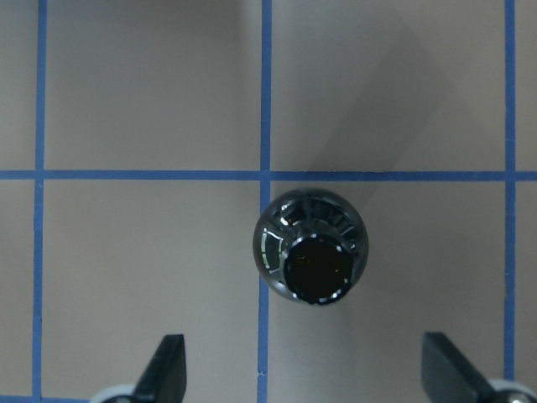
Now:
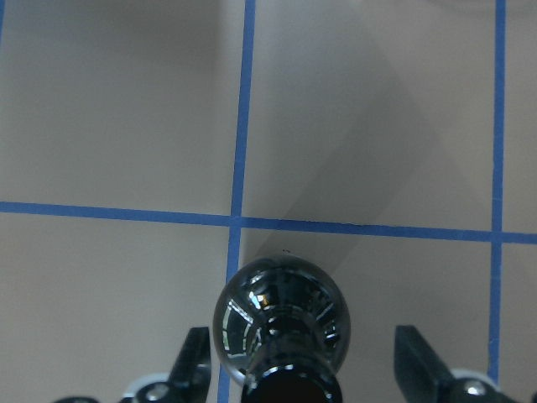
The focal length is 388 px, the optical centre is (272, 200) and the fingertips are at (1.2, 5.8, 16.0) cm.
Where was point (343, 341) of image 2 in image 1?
[361, 258]
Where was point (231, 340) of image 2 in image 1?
[269, 259]
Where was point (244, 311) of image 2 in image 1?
[277, 233]
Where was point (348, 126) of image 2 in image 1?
[365, 80]
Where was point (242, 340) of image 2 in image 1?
[278, 256]
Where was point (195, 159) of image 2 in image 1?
[224, 121]
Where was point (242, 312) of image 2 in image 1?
[276, 235]
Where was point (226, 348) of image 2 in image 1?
[266, 266]
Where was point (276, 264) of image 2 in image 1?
[303, 193]
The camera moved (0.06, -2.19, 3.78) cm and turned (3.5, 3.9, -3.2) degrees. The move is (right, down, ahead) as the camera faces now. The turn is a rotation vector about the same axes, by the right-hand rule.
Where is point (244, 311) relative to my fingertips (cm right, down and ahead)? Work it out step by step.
In image 1: (277, 233)
Lens distortion: small
Corrected for the turn = (277, 233) rotated by (-3.5, -3.9, 3.2) degrees = (248, 257)
Disparity in y = 257 - 311 = -54 px
Pixels from centre = 257 - 200 = 57 px
Depth = (focal length * move down - pixels from centre * move ahead) / disparity = (388 * (-2.19) - 57 * 3.78) / (-54) = (-849.72 - 215.46) / (-54) = -1065.18 / (-54) = 19.7 cm
Right of the camera = (x - centre x) * depth / focal length = (244 - 272) * 19.7 / 388 = -1.4 cm
Down from the camera = (y - centre y) * depth / focal length = (311 - 200) * 19.7 / 388 = 5.6 cm
From the fingertips = (right, down, depth) - fingertips = (-1.4, 5.6, 19.7) - (1.2, 5.8, 16.0) = (-2.6, -0.2, 3.7) cm
Between the fingers? no
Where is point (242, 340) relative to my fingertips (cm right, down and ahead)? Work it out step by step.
In image 1: (278, 256)
Lens distortion: small
Corrected for the turn = (278, 256) rotated by (-3.5, -3.9, 3.2) degrees = (248, 280)
Disparity in y = 280 - 340 = -60 px
Pixels from centre = 280 - 200 = 80 px
Depth = (focal length * move down - pixels from centre * move ahead) / disparity = (388 * (-2.19) - 80 * 3.78) / (-60) = (-849.72 - 302.4) / (-60) = -1152.12 / (-60) = 19.2 cm
Right of the camera = (x - centre x) * depth / focal length = (242 - 272) * 19.2 / 388 = -1.5 cm
Down from the camera = (y - centre y) * depth / focal length = (340 - 200) * 19.2 / 388 = 6.9 cm
From the fingertips = (right, down, depth) - fingertips = (-1.5, 6.9, 19.2) - (1.2, 5.8, 16.0) = (-2.7, 1.1, 3.2) cm
Between the fingers? no
